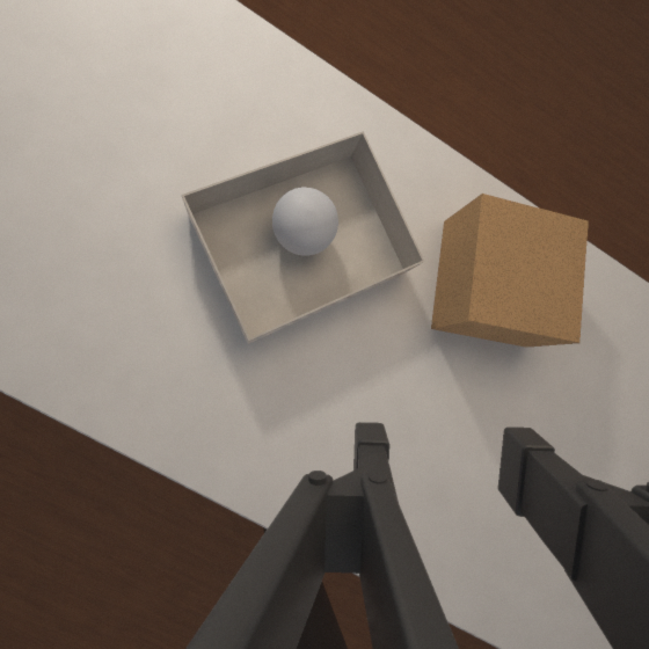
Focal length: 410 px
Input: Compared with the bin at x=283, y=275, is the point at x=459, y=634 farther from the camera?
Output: yes
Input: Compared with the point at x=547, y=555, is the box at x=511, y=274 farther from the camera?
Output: no
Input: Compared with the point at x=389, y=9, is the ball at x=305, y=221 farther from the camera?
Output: no
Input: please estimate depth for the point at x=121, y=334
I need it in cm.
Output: 43.0 cm
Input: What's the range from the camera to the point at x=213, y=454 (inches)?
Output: 17.1 in
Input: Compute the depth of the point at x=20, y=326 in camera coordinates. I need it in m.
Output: 0.412 m
